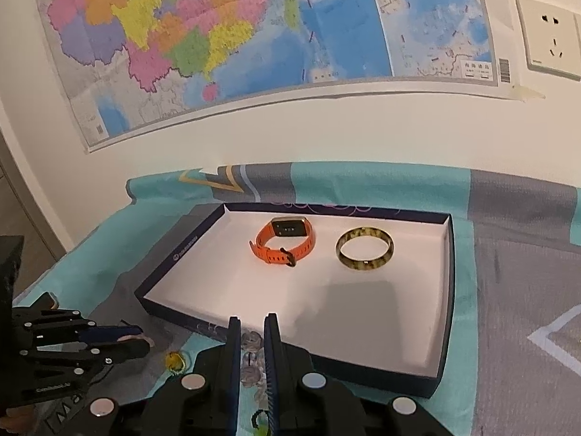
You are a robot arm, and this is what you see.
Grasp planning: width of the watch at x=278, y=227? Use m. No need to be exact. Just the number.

0.07

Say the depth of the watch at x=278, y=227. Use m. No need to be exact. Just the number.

0.34

